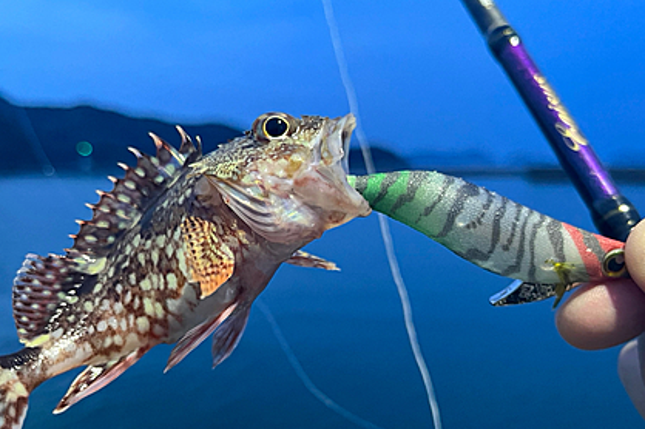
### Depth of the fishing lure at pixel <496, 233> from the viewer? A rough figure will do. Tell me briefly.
The fishing lure at pixel <496, 233> is at a depth of 0.13 meters.

